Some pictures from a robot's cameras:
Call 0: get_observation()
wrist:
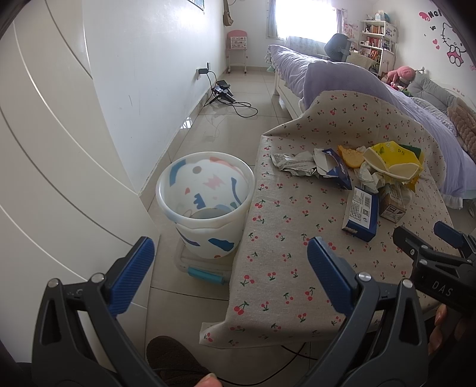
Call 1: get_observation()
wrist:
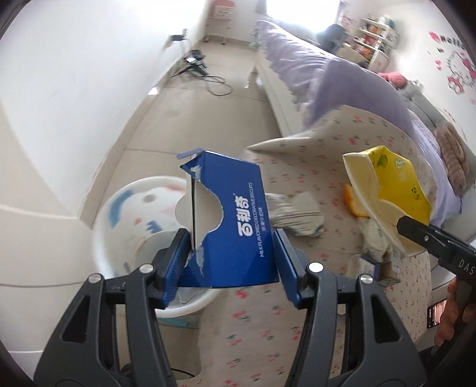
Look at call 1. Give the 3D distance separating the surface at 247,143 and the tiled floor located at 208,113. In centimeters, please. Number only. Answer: 27.6
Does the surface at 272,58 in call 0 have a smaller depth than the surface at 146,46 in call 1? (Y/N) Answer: N
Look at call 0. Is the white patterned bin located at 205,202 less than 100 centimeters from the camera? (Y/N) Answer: Y
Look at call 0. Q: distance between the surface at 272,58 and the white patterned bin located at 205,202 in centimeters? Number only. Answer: 141.0
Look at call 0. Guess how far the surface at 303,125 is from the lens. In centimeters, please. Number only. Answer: 38.1
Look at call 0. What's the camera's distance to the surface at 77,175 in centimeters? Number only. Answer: 22.3
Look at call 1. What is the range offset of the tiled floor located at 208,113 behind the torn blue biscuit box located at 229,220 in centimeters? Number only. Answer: 78.4
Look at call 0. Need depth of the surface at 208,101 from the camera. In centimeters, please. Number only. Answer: 144.7
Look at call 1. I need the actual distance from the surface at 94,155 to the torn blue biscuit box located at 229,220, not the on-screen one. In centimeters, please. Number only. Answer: 55.3
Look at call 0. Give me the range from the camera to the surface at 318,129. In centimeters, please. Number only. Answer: 37.8
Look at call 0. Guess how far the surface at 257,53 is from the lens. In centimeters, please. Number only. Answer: 238.7
